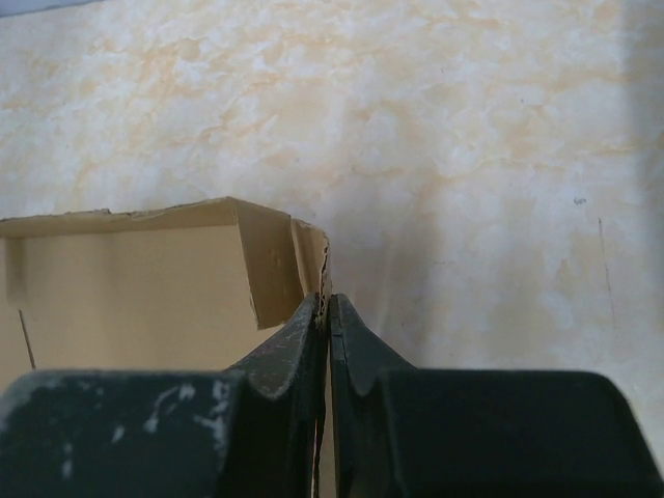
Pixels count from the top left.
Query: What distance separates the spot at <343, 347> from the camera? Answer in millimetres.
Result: approximately 96 mm
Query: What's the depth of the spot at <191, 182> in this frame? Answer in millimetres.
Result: approximately 364 mm
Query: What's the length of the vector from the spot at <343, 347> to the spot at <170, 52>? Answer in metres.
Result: approximately 0.427 m
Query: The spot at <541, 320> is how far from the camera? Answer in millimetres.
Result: approximately 247 mm
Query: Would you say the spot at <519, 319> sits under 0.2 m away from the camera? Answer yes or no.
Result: no
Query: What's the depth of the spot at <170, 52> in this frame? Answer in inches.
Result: approximately 16.3 in
